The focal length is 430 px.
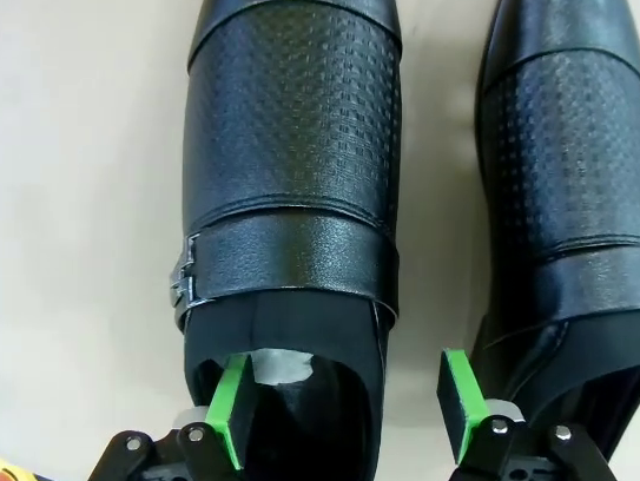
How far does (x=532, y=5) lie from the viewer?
0.13 metres

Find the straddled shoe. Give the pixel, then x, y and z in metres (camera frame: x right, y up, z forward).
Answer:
(292, 192), at (-0.008, 0.013, 0.119)

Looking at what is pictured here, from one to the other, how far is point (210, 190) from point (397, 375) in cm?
15.3

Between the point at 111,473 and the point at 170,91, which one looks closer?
the point at 111,473

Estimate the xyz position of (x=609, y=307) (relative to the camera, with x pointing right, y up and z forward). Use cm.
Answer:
(9.1, -2.1, 11.2)

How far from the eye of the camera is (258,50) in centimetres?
13.0

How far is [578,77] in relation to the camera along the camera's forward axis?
4.99 inches

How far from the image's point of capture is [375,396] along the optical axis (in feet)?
0.37

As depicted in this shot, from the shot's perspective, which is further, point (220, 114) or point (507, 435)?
point (220, 114)

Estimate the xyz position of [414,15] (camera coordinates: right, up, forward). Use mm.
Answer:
(40, 99, 168)

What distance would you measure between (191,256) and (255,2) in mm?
89

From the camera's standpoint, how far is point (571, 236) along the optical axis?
126 millimetres

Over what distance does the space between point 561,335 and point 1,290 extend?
12.08 inches

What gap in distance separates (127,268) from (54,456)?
0.697 feet

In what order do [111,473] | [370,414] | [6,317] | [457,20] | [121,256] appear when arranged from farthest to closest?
[6,317] → [121,256] → [457,20] → [370,414] → [111,473]

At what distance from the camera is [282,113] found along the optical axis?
4.93 inches

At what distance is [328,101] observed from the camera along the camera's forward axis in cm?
12.6

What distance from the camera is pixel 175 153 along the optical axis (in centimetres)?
19.4
